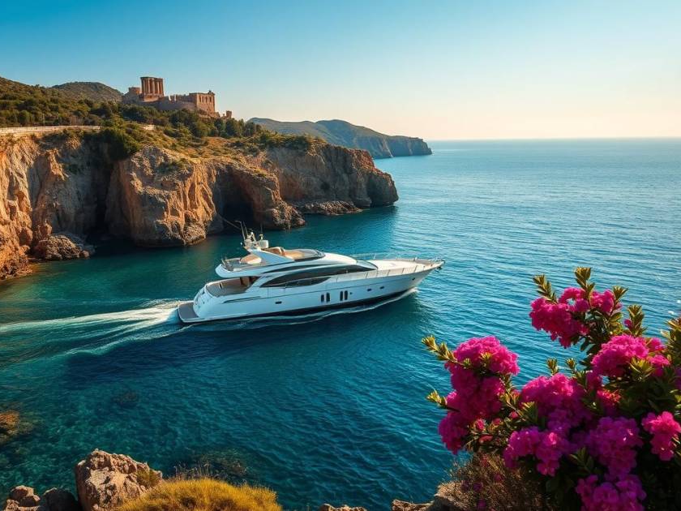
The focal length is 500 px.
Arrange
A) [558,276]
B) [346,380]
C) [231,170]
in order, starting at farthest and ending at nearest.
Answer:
[231,170] → [558,276] → [346,380]

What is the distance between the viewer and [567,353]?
89.5 feet

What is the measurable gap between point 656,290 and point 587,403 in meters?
32.6

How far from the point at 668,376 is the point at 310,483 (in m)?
12.6

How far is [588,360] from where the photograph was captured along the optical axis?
26.5ft

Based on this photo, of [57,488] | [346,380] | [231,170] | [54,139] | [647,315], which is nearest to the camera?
[57,488]

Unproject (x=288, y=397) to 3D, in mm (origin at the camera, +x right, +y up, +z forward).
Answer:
(-2334, -6229, 21813)

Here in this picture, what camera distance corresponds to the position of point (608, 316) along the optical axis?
26.4ft

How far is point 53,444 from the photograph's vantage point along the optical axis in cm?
1767

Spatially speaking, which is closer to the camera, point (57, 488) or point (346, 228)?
point (57, 488)

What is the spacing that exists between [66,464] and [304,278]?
1806cm

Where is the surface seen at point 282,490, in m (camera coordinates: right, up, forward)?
(-1.88, -7.49, 15.88)

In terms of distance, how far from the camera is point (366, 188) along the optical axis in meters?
79.0

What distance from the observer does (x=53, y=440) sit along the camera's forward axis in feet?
58.6

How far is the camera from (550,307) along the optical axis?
814 centimetres

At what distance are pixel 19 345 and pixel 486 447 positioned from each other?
2680cm

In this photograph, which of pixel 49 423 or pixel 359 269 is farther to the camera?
pixel 359 269

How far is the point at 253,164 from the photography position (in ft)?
223

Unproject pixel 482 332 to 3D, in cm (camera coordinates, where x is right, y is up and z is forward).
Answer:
(774, -424, 2875)

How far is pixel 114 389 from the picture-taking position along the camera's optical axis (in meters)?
21.8

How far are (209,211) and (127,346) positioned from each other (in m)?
33.7

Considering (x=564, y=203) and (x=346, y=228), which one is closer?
(x=346, y=228)

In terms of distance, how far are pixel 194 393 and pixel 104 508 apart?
9842mm
